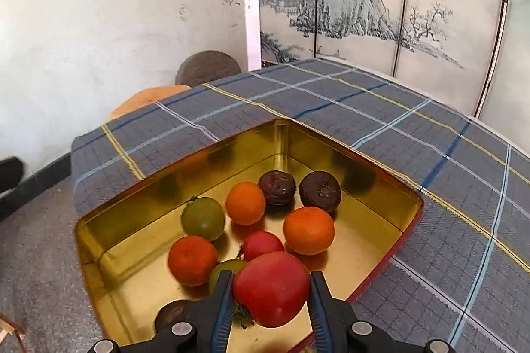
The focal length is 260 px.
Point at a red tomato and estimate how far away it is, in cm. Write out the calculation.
Location: (259, 244)
Edges: (241, 249), (278, 238)
Size in the image = sqrt((278 - 241)^2 + (249 - 238)^2) = 39 px
True size ≈ 2.8 cm
Distance from the camera = focal length * true size / size in the image = 260 * 2.8 / 39 = 18.7 cm
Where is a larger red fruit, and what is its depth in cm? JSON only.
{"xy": [273, 286], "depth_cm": 9.7}
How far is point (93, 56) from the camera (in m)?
1.03
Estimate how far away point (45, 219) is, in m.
1.07
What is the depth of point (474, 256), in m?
0.20
